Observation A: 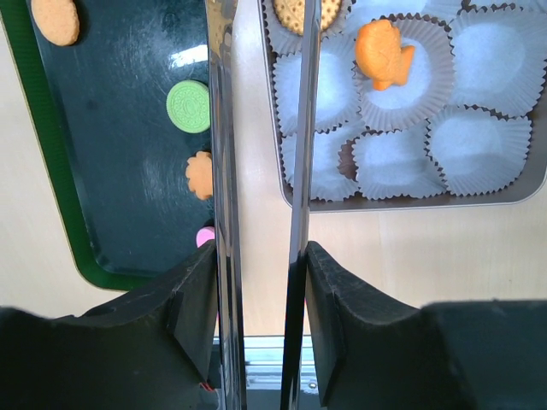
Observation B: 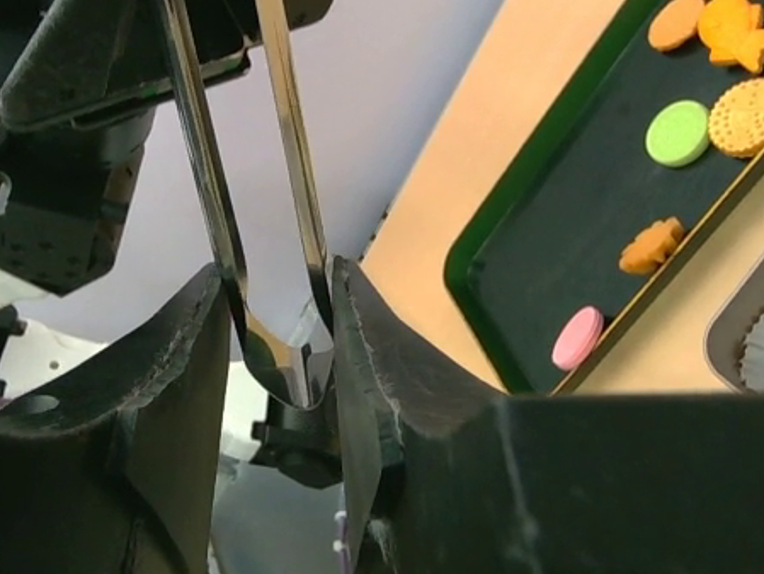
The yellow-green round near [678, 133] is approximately 39mm in width.
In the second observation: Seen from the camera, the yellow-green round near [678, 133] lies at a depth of 429mm.
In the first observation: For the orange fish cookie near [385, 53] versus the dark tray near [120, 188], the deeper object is the dark tray.
